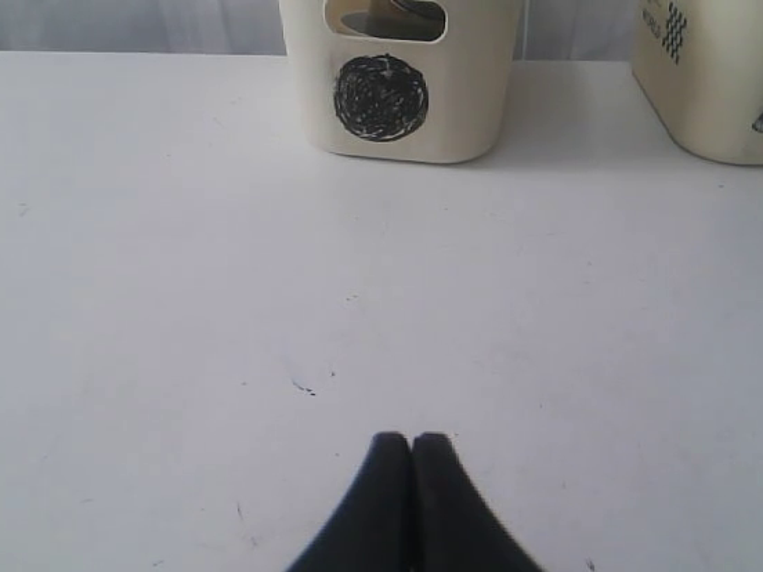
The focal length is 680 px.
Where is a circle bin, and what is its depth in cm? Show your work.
Location: (405, 97)
Endpoints: (296, 81), (506, 81)
Size in the image = 506 - 296 = 210 px
Actual size ≈ 14.7 cm
Depth = focal length · actual size / size in the image = 680 · 14.7 / 210 = 47.6 cm
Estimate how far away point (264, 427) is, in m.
0.31
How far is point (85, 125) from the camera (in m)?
0.55
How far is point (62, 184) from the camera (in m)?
0.48
